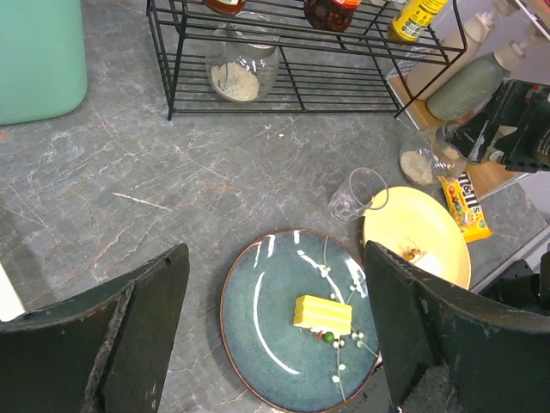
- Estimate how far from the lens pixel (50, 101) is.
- 37.4 centimeters
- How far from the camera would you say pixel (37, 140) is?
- 38.8 centimeters
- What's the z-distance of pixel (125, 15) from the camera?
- 50.6 centimeters
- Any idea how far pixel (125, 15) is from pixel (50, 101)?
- 21.7 centimeters
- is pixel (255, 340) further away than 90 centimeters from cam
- no
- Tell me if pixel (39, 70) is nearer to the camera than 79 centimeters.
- yes
